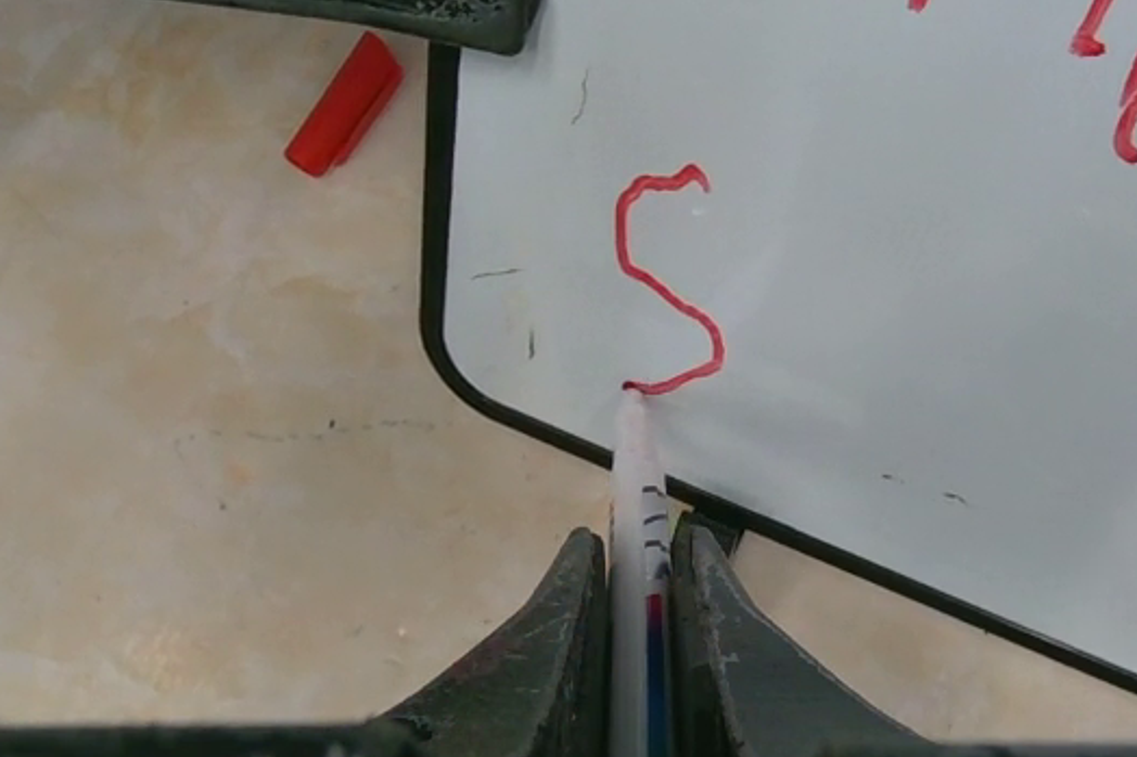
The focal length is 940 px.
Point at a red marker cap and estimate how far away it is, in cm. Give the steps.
Position in the image: (365, 85)
Edge pixels: (305, 172), (387, 50)
Size in pixels = √((387 − 305)² + (172 − 50)²) = 147 px
Actual size ≈ 4.2 cm
Depth = focal length × actual size / size in pixels = 940 × 4.2 / 147 = 26.9 cm
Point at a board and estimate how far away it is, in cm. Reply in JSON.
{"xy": [1125, 248], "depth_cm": 14.6}
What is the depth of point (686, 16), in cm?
14.7
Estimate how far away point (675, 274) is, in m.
0.18
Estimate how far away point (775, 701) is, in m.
0.08
